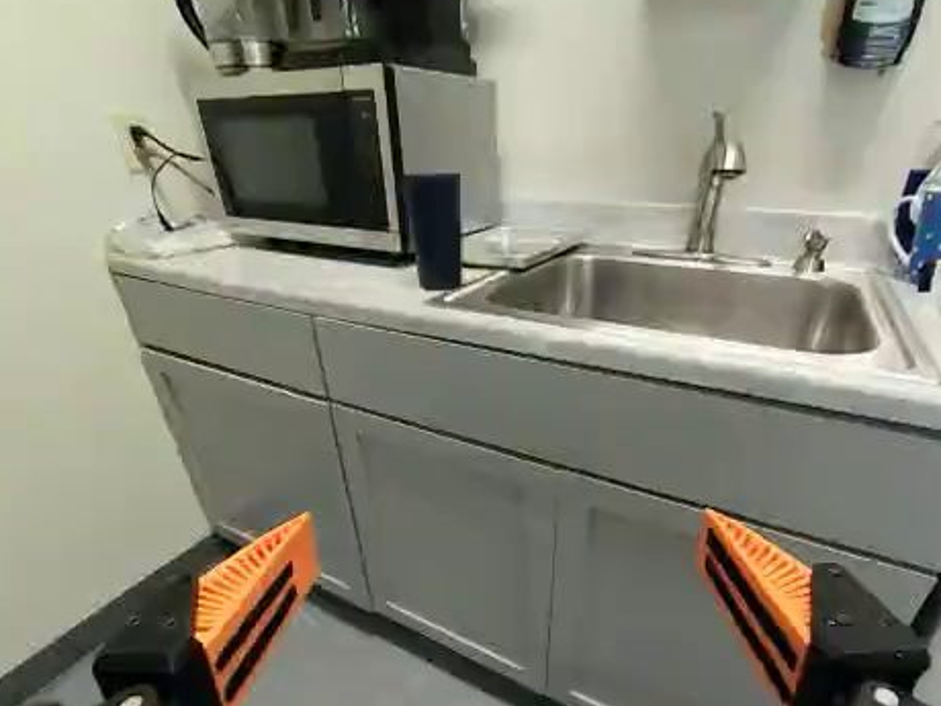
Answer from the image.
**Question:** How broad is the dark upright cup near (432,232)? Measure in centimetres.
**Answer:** 7.4 cm.

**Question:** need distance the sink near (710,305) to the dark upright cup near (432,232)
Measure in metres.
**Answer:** 0.512 m.

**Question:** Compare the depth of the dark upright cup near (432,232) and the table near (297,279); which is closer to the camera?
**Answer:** The dark upright cup.

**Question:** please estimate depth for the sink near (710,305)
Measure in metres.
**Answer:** 0.875 m.

